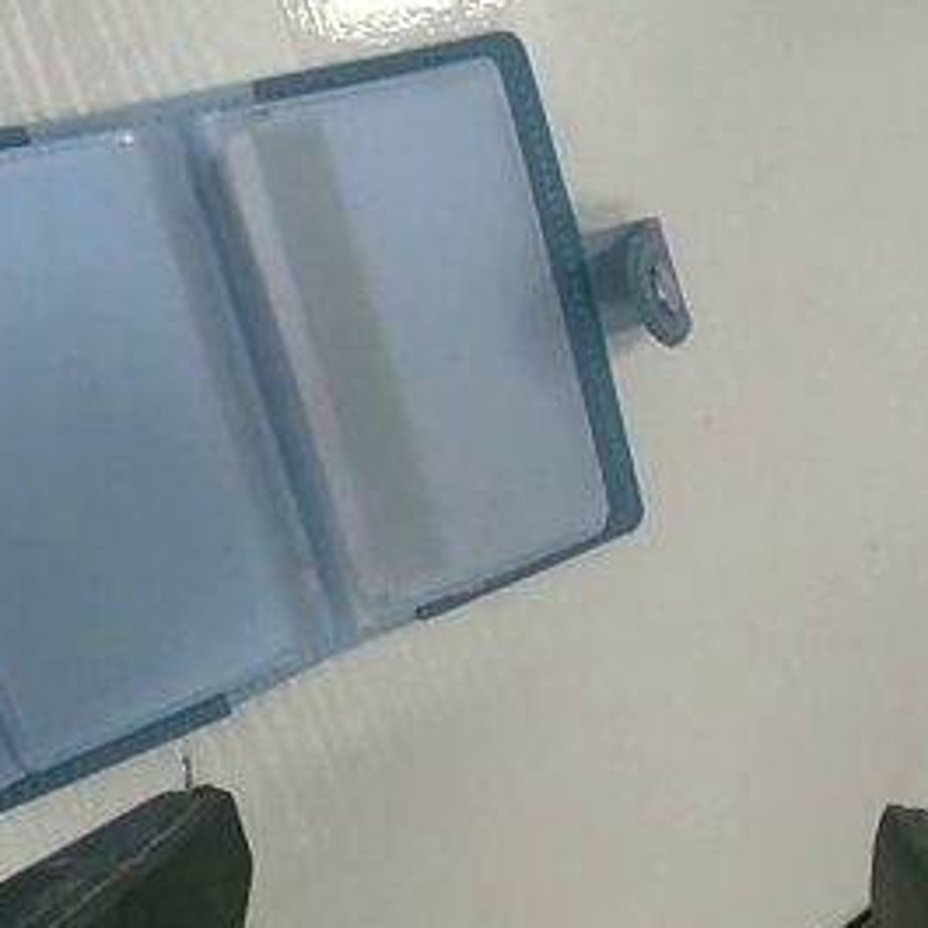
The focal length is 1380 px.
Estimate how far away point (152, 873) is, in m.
0.119
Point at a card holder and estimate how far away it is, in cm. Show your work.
Location: (127, 411)
Endpoints: (67, 122), (300, 666)
Size in pixels = sqrt((300 - 67)**2 + (666 - 122)**2) = 592 px
Physical size ~ 9.9 cm
Depth = focal length * physical size / size in pixels = 1380 * 9.9 / 592 = 23.1 cm
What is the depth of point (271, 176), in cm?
23.9
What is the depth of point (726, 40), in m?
0.298
